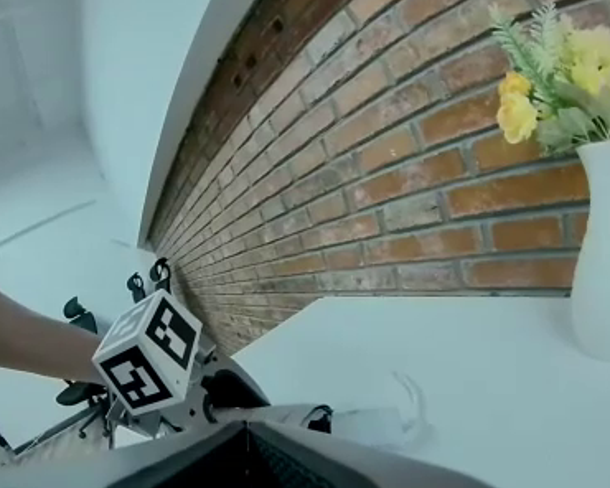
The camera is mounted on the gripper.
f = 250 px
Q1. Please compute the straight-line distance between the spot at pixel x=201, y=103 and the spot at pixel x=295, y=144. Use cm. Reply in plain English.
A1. That's roughly 43.0 cm.

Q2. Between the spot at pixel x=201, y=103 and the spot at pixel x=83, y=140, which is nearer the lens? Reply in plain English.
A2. The spot at pixel x=201, y=103 sits closer.

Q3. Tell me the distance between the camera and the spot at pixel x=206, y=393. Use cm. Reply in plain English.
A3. Maybe 20.3 cm.

